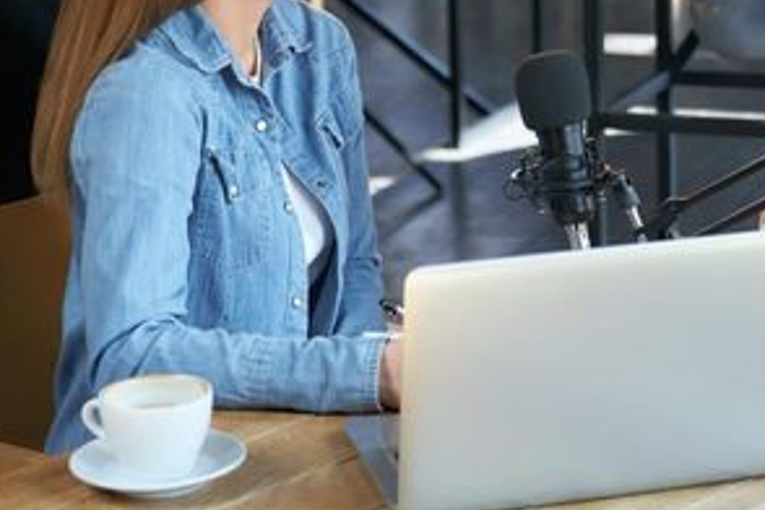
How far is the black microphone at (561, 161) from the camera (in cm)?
169.7
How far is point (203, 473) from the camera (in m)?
1.818
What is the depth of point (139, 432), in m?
1.796
